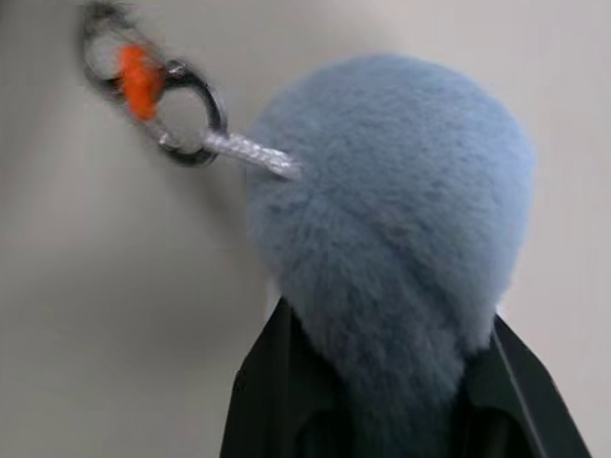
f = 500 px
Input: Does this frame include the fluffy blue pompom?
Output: yes
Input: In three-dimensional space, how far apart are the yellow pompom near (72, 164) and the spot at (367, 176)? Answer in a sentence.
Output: I can't see the yellow pompom here.
